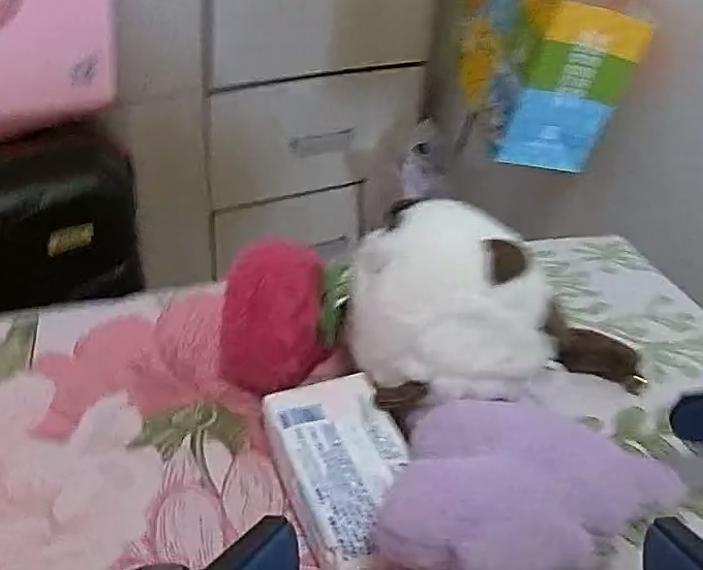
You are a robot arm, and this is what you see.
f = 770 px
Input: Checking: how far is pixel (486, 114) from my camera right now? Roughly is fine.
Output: 82 cm
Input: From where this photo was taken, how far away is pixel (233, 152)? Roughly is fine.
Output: 108 cm
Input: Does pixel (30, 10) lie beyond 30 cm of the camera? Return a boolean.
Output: true
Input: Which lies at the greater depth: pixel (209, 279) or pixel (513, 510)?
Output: pixel (209, 279)
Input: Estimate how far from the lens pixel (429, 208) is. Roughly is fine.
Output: 28 cm
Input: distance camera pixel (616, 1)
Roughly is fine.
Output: 71 cm
